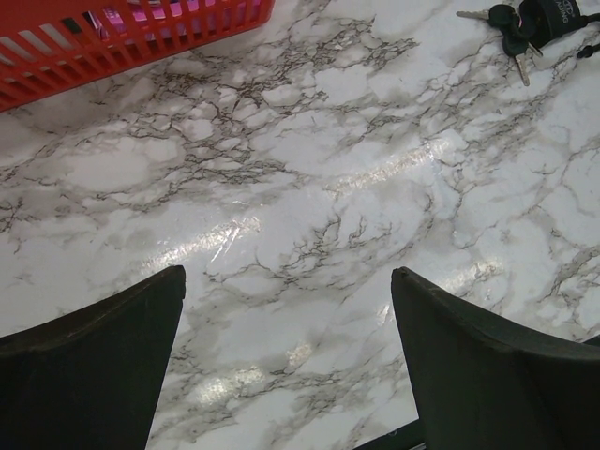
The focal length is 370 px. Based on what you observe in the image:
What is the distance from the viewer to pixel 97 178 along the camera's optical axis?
35.9 cm

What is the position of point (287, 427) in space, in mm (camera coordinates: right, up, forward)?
(-15, -197, 364)

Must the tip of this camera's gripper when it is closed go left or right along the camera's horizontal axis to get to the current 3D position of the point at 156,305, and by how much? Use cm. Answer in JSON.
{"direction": "left", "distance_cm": 4.3}

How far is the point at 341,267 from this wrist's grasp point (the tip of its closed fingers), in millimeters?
237

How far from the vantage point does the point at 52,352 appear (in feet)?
0.237

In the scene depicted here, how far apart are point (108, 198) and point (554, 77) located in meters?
0.510

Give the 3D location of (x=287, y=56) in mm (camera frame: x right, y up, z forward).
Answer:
(-16, 184, 388)

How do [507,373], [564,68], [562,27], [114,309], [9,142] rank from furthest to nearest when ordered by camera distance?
[564,68]
[562,27]
[9,142]
[114,309]
[507,373]

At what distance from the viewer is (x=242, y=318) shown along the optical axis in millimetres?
366

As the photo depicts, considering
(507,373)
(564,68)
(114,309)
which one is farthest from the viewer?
(564,68)

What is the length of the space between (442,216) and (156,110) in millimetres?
320

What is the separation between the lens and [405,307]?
0.131 metres

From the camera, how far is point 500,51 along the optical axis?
41.7cm

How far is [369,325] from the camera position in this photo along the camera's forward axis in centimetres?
37.9

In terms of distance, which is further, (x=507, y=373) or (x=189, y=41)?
(x=189, y=41)

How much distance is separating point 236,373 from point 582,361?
0.352 metres

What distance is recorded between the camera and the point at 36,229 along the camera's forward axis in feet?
1.146

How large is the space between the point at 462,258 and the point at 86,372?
0.383 m

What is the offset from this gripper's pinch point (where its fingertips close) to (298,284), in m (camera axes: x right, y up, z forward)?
(0.002, -0.037, 0.225)

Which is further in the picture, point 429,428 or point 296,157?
point 296,157

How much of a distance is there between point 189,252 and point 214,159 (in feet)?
0.317

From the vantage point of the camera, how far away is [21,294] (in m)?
0.344

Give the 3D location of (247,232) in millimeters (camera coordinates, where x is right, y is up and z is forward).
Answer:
(-55, -3, 372)

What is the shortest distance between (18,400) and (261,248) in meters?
0.309

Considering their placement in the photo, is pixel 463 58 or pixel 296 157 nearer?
pixel 296 157

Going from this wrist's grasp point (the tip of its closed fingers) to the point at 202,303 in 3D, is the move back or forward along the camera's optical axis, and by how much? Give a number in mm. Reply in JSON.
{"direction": "forward", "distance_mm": 213}

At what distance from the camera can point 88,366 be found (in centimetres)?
8.4
